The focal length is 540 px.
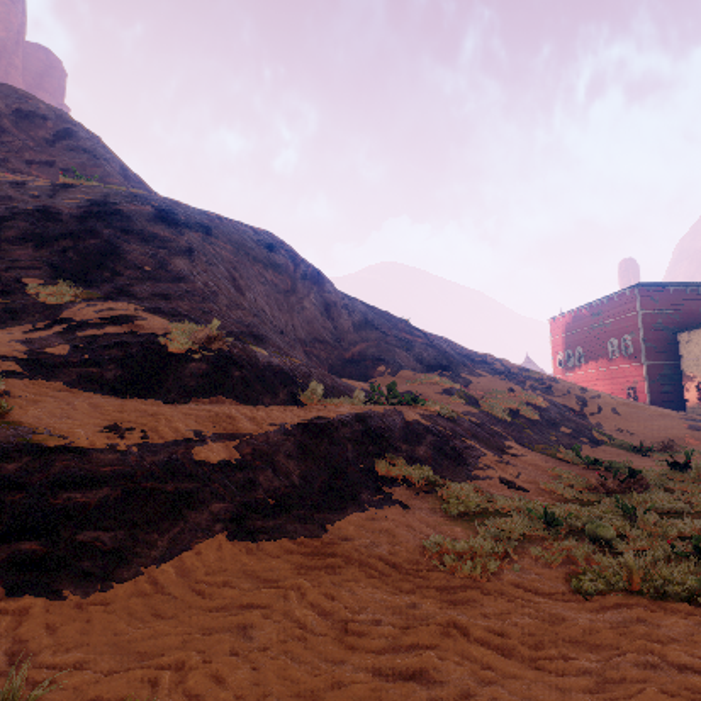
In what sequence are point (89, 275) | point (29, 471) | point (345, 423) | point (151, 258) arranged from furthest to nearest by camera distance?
point (151, 258)
point (89, 275)
point (345, 423)
point (29, 471)

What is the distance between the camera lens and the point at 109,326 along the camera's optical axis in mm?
10600

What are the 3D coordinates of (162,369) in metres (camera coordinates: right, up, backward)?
(-3.18, -0.29, -9.89)

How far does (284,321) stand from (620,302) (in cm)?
3329

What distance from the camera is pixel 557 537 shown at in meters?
6.59

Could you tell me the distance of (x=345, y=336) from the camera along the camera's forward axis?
23.1 m

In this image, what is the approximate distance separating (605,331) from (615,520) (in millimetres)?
42020

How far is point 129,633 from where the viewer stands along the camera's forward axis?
413 cm

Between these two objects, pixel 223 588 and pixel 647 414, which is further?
pixel 647 414

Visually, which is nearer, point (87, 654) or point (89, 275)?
point (87, 654)

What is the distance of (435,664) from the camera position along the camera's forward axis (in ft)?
12.2

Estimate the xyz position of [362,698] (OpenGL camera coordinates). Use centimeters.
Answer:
(9, -202, -334)

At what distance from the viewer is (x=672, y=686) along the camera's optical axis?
328cm

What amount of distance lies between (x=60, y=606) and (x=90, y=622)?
1.14 ft

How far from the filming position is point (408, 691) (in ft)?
11.2

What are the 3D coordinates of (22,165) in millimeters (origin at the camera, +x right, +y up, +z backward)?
(-15017, 8689, -26730)

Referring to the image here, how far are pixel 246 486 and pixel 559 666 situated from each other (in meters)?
4.00

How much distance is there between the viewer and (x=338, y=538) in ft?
20.9

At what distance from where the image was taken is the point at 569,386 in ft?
92.1

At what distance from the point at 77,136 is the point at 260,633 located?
120ft

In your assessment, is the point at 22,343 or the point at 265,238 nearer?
the point at 22,343

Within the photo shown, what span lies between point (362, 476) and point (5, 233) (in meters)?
10.9

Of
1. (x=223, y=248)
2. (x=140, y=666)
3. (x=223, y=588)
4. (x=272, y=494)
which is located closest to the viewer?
(x=140, y=666)
